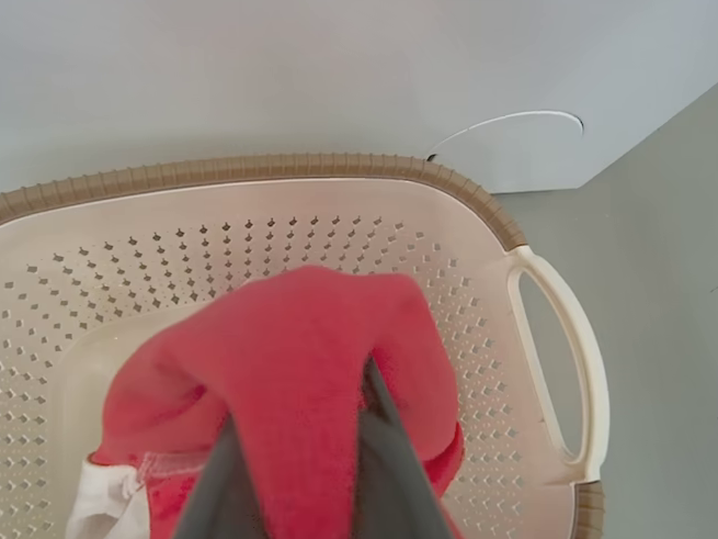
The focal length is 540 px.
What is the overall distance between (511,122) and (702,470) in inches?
11.53

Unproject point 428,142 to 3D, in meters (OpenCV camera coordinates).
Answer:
(0.042, -0.077, 0.329)

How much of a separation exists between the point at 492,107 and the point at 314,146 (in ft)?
0.337

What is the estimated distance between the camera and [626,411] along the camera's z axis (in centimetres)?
40.2

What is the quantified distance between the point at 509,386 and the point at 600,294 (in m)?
0.180

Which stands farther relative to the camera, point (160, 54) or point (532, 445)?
point (532, 445)

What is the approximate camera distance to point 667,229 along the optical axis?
46.1 centimetres

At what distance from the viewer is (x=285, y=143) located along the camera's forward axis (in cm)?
29.5

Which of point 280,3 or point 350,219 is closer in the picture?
point 280,3

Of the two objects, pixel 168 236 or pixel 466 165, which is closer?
pixel 168 236

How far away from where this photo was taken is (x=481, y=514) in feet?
0.952

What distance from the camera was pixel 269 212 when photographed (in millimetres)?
284

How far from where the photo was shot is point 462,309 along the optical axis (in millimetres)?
312

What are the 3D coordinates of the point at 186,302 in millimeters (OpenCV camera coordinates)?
(-112, 22, 346)

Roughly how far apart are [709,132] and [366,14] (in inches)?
17.44

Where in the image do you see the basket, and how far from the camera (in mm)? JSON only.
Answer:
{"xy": [200, 177], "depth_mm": 249}

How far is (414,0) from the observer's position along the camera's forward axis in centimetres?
20.9

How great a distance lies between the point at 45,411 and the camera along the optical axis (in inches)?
11.46
